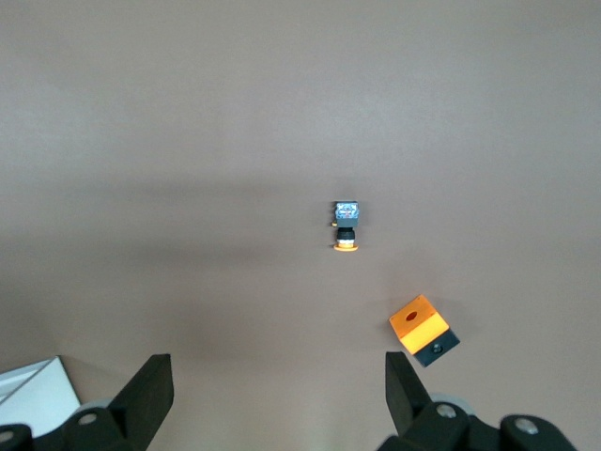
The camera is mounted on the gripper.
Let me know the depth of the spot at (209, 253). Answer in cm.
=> 60.1 centimeters
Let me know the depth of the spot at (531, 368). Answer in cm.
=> 64.7 centimeters
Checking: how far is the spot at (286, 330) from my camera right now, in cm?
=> 63.1 centimeters
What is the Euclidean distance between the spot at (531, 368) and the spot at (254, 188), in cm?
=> 58.7 centimeters
